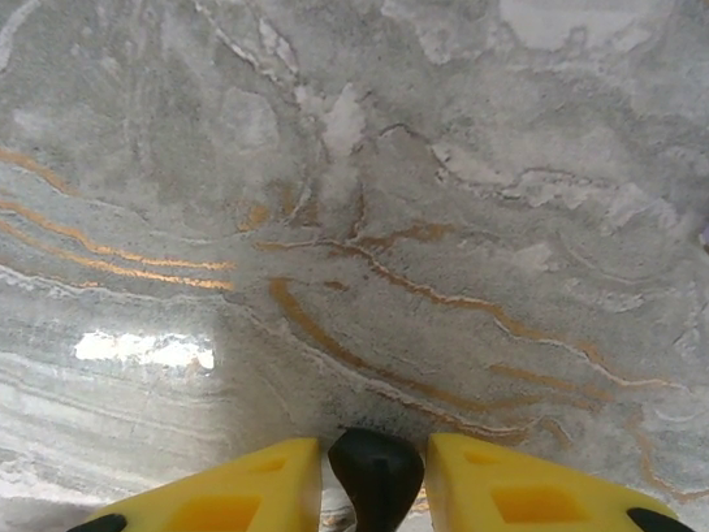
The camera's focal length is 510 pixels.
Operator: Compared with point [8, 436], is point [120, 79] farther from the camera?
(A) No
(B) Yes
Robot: (A)
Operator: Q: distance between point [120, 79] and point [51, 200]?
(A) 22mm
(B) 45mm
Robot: (A)
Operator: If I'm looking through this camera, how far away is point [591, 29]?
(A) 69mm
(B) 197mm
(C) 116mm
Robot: (A)
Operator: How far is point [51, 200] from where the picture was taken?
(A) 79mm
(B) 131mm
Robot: (A)
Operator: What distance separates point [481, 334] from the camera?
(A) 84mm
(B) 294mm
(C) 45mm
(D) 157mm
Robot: (A)
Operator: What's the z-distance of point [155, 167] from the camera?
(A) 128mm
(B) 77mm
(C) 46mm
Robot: (B)
